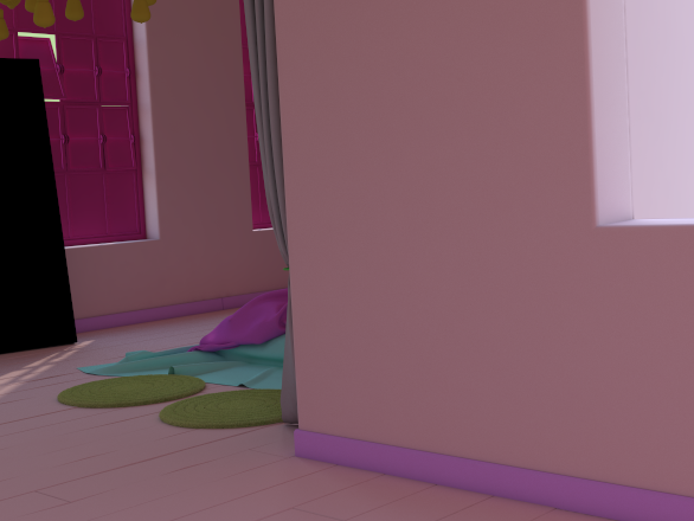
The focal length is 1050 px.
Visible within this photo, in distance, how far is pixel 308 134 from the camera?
13.5 feet

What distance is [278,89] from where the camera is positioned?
4209 mm

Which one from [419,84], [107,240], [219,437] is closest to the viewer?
[419,84]

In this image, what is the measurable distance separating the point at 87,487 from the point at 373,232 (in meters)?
1.46

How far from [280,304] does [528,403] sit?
3.30 m

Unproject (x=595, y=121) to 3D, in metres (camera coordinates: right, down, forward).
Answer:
(0.78, -0.43, 3.26)

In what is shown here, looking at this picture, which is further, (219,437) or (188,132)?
(188,132)

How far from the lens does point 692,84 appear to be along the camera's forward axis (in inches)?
154

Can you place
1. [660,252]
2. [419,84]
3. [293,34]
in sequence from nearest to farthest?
1. [660,252]
2. [419,84]
3. [293,34]

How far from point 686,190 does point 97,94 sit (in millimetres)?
6293

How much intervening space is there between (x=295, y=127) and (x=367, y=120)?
389 millimetres

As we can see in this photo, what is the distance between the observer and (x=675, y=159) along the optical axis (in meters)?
3.82

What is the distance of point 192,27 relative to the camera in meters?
9.52

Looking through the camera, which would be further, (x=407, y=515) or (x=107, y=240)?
(x=107, y=240)

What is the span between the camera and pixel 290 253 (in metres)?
4.24

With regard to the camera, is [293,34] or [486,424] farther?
[293,34]

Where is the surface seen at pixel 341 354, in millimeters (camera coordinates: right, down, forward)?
(-20, 366, 4097)

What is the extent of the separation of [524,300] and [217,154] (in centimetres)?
661

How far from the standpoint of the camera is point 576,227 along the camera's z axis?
10.9 ft

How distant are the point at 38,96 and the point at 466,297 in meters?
5.47

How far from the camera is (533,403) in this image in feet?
11.5

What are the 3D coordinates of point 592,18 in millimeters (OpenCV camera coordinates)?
(766, -754, 3249)

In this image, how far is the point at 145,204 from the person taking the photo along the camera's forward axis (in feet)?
30.8
